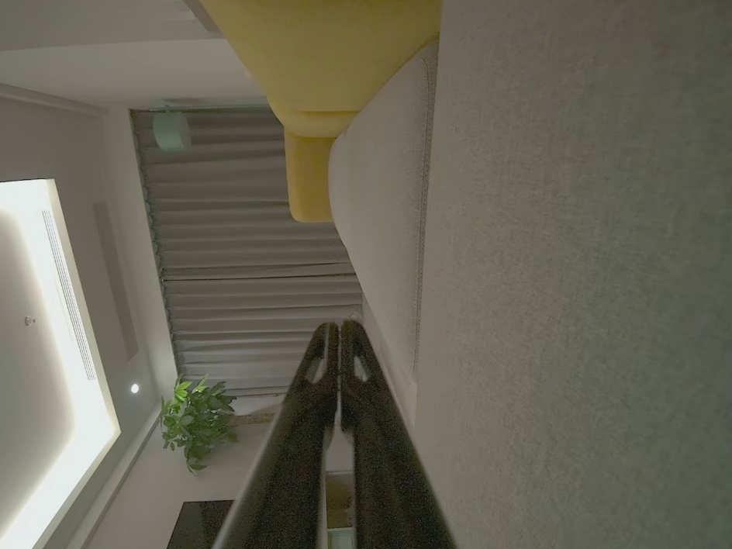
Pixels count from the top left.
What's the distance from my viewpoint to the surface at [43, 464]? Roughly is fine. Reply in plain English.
From the viewpoint of this photo, the surface at [43, 464] is 8 feet away.
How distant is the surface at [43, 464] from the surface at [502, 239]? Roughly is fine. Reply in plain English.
The distance separating the surface at [502, 239] and the surface at [43, 464] is roughly 11 feet.
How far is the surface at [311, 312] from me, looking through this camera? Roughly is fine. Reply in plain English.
The distance between the camera and the surface at [311, 312] comes out to 13 feet.
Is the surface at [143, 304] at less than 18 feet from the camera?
yes
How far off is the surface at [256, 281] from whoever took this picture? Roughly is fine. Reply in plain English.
The range from the camera to the surface at [256, 281] is 13 feet.
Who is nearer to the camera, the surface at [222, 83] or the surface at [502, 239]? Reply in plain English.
Between the surface at [222, 83] and the surface at [502, 239], the one more in the foreground is the surface at [502, 239].
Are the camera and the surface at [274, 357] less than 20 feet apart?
yes
